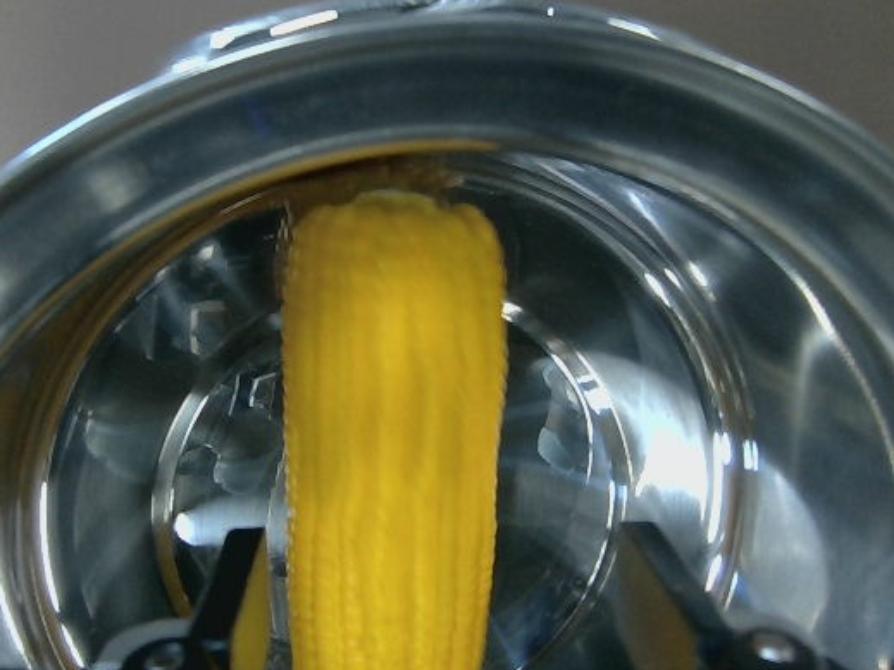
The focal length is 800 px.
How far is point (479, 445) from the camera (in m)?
0.169
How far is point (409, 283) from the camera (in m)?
0.162
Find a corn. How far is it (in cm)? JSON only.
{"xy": [393, 279], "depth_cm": 16.2}
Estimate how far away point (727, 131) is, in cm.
12.9
